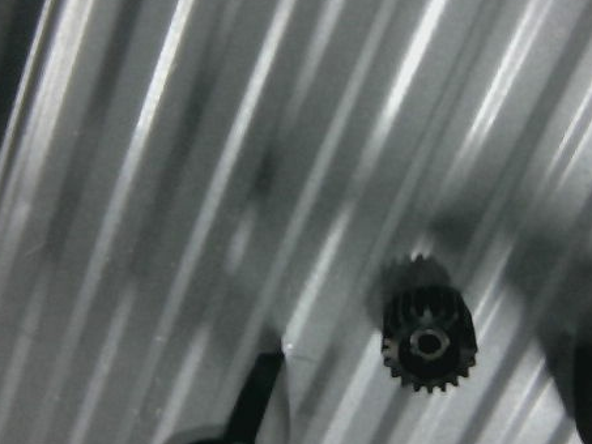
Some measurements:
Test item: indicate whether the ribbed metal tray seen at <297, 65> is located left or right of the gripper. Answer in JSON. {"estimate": "left"}
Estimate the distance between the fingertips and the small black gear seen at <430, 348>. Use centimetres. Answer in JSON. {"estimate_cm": 3.0}
